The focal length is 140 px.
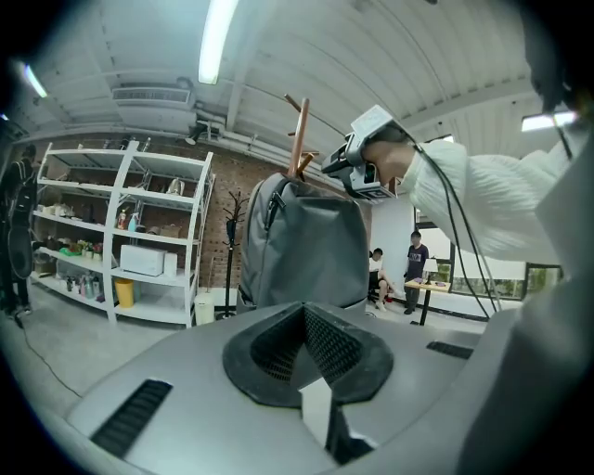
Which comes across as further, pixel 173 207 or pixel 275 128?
pixel 275 128

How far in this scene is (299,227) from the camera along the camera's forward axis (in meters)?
0.195

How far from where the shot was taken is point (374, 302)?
261.8 centimetres

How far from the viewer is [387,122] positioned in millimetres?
167

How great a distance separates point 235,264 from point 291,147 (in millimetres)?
2180

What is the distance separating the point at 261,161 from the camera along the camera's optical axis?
2.110 metres

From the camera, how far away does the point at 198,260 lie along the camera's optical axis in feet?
5.226

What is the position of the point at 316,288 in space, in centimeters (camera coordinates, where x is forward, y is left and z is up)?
(19.9, -2.6, -7.6)

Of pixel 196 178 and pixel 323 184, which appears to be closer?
pixel 196 178

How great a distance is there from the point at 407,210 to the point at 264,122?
3.423 metres

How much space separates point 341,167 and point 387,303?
3373 millimetres

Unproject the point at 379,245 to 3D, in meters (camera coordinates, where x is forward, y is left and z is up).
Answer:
(3.289, -2.029, -0.215)

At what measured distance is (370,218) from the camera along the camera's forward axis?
351.7 centimetres

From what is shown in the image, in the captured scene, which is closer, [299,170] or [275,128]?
[299,170]

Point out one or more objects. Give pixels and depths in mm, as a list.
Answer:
- bag (311, 246): 203 mm

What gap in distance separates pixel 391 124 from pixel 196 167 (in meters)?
1.730

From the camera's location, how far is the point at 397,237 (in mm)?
2932

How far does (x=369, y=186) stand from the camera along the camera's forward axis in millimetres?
215
